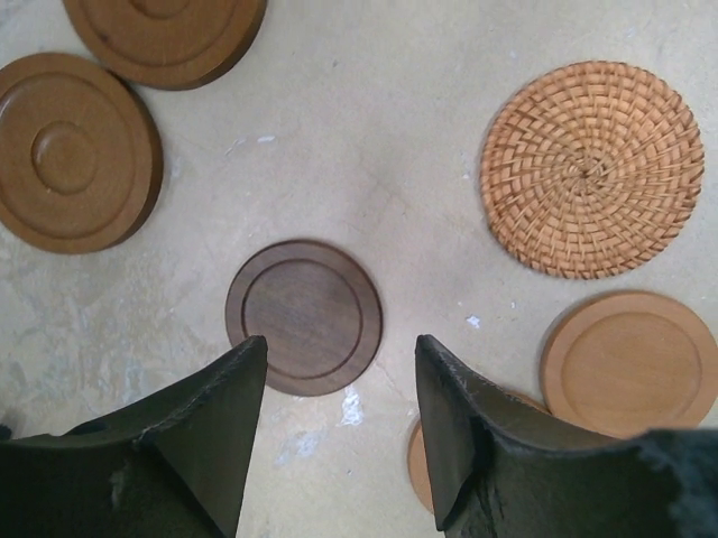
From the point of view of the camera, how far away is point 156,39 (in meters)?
0.23

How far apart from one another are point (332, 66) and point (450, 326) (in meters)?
0.15

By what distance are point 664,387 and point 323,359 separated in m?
0.18

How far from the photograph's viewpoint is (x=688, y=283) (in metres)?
0.23

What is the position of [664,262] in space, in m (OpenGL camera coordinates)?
(0.156, 0.005, -0.225)

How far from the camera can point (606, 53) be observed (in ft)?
0.70

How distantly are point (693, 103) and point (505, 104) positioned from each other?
91 millimetres

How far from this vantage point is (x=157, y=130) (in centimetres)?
24.1

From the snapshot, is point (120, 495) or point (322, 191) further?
point (322, 191)

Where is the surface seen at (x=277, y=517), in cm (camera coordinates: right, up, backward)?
(-5.5, -15.4, -27.2)

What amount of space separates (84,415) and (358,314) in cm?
19.1

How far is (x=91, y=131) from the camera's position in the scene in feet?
0.78

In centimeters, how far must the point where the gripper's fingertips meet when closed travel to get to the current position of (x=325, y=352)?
10.0

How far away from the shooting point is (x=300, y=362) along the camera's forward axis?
24.8 centimetres

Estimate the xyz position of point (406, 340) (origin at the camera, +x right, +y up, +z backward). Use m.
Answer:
(0.024, -0.038, -0.245)

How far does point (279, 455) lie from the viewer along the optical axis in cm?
26.5

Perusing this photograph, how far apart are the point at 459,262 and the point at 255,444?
0.16m

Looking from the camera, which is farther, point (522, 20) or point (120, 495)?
point (522, 20)

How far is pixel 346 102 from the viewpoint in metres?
0.23

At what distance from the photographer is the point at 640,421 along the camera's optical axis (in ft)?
0.76

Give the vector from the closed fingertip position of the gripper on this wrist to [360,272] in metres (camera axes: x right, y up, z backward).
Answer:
(0.006, 0.025, -0.087)

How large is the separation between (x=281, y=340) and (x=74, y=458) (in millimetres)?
200

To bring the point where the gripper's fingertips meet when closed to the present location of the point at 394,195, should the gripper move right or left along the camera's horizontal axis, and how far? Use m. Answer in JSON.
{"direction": "right", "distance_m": 0.024}

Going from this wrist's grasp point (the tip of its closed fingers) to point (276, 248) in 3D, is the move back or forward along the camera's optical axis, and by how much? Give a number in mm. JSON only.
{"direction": "forward", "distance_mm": 91}
